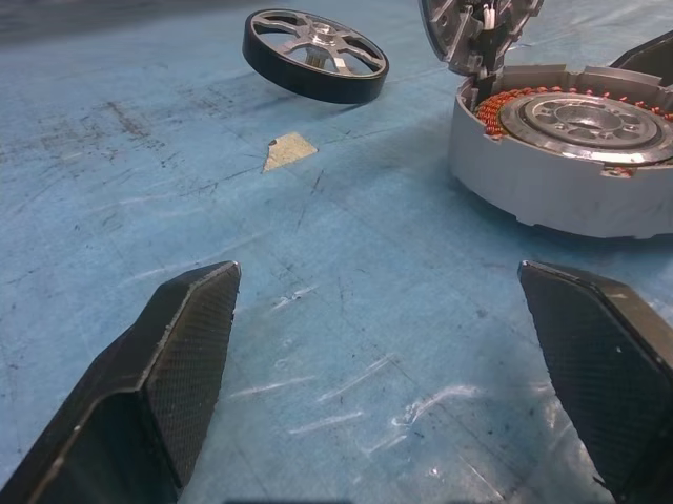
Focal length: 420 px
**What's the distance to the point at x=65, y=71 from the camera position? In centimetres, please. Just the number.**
29.3

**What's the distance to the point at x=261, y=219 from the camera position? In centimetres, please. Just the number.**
15.5

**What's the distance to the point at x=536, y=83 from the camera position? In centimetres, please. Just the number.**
17.8

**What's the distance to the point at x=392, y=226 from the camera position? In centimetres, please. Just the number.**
15.0

